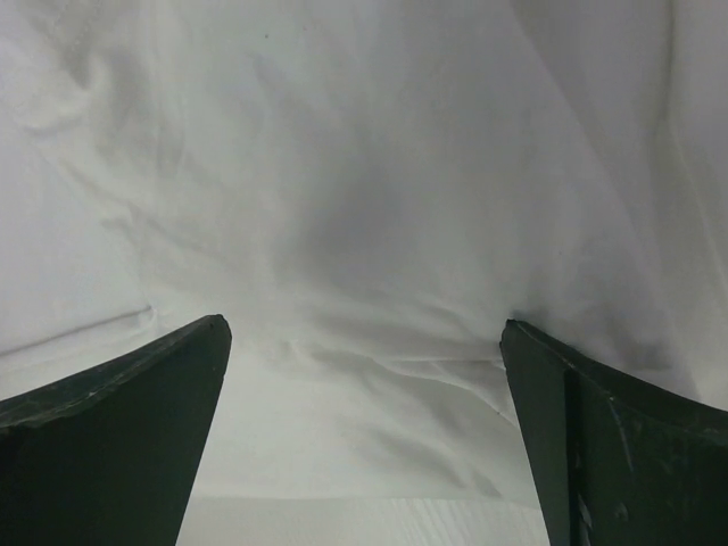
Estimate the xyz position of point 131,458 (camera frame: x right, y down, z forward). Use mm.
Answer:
(-45, 36, 97)

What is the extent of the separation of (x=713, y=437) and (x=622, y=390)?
0.094 feet

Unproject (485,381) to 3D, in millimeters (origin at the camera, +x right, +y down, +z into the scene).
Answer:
(40, 36, 159)

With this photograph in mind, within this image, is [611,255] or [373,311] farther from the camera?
[373,311]

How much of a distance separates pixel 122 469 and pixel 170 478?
0.021 meters

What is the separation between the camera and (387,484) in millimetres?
202

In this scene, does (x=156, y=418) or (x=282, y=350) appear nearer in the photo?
(x=156, y=418)

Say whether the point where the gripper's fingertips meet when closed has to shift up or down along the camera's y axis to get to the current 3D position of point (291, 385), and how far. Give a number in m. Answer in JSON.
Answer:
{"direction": "down", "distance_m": 0.028}

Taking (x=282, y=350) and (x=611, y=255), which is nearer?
(x=611, y=255)

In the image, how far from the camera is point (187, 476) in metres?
0.122

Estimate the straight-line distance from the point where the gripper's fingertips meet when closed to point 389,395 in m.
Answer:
0.040

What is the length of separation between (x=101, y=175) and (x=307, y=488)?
0.524 feet

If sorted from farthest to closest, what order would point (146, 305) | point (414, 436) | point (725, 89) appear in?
1. point (146, 305)
2. point (414, 436)
3. point (725, 89)

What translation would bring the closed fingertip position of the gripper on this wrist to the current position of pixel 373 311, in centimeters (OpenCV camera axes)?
(0.2, -0.5, 1.1)

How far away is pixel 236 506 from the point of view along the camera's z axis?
0.259 metres

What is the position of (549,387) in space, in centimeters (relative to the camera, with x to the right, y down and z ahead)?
(4.4, 2.7, 11.3)

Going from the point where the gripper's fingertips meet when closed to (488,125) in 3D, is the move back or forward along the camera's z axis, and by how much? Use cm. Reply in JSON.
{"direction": "back", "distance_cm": 2.3}

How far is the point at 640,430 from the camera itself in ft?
0.230

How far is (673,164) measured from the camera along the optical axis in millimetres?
115

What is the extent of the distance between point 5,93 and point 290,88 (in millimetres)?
130

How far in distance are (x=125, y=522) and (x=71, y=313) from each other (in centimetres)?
18.1

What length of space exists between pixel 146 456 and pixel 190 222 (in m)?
0.101

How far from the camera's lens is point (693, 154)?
0.111 m

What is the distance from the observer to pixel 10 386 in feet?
0.982

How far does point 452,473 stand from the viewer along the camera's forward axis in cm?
18.3

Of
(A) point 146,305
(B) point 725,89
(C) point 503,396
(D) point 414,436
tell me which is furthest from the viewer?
(A) point 146,305

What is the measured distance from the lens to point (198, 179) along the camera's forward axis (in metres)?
0.175
